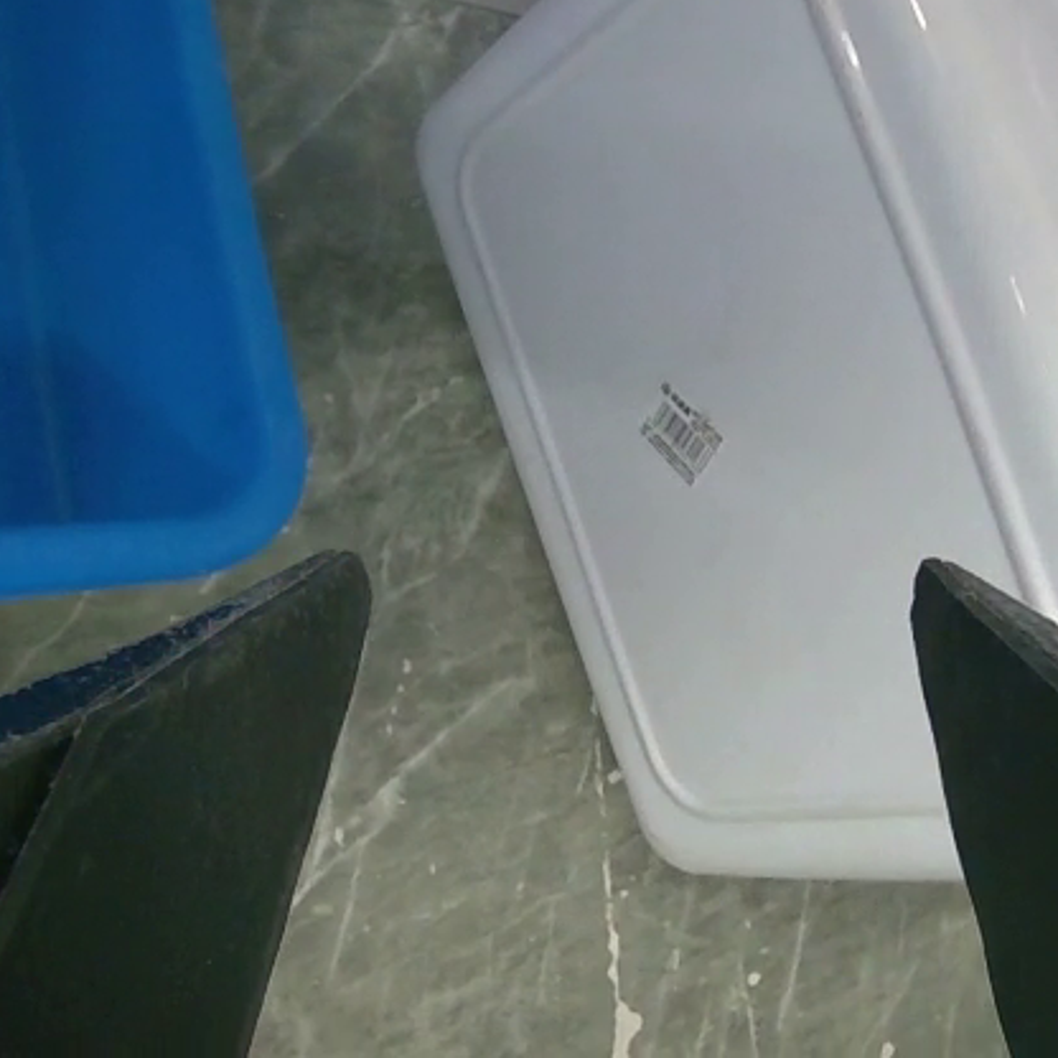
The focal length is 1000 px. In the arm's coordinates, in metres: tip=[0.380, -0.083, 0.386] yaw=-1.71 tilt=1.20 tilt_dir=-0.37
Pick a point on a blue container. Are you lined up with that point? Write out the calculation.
Blue container: at (82, 415)
Spot straight below the gripper: (287, 678)
Offset right in the picture ~ -0.097 m
Offset up in the picture ~ 0.093 m
Picture right, in the arm's axes = (cos(yaw), sin(yaw)) = (cos(-1.71), sin(-1.71)) = (-0.139, -0.990)
Picture up, in the arm's axes = (-sin(yaw), cos(yaw)) = (0.990, -0.139)
Move = offset right * picture right + offset up * picture up = -0.097 * (-0.139, -0.990) + 0.093 * (0.990, -0.139) = (0.106, 0.083) m
Target = tip + move = (0.380, -0.083) + (0.106, 0.083) = (0.486, 0.000) m
Length of the move = sqrt(0.106**2 + 0.083**2) = 0.135 m
Lined up (within 0.02 m)? 0.135 >= 0.02, so no
